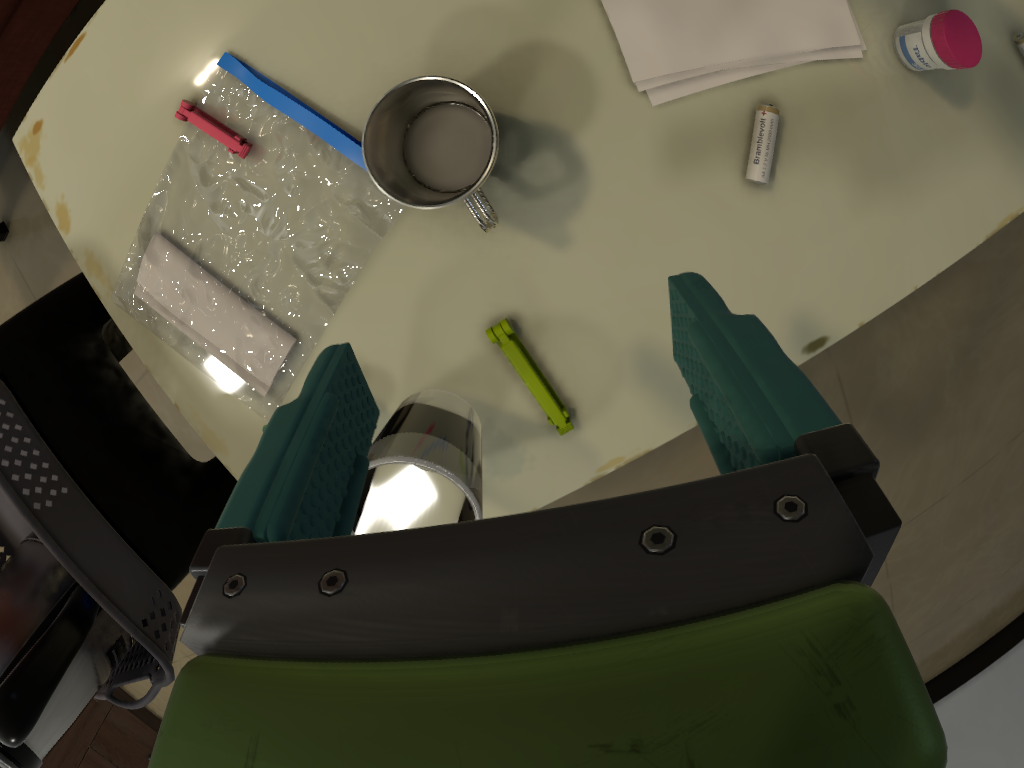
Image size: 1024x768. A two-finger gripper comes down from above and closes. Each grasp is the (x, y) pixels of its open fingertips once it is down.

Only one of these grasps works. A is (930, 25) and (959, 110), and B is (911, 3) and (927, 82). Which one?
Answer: B

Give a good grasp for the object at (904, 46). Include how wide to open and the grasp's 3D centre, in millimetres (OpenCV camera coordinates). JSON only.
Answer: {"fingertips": [[917, 1], [946, 86]], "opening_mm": 60, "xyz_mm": [272, -220, 202]}

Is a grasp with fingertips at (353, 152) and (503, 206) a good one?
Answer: Yes

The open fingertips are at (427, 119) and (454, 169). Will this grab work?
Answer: No

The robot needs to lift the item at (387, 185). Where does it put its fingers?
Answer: [[418, 222], [463, 67]]

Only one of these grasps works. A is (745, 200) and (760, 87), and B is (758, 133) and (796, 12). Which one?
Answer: A

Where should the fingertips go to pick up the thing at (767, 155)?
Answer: [[732, 137], [783, 151]]

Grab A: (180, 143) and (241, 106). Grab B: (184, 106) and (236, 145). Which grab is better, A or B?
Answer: A

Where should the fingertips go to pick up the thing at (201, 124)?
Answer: [[206, 148], [229, 106]]

